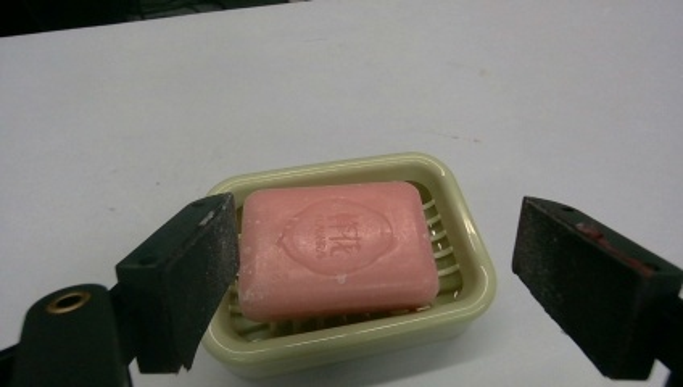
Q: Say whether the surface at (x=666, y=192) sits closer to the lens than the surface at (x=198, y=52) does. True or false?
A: True
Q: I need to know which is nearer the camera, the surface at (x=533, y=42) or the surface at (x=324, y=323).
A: surface at (x=324, y=323)
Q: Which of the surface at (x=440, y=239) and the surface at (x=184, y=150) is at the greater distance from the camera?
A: surface at (x=184, y=150)
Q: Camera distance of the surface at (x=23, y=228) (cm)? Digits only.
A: 18.4
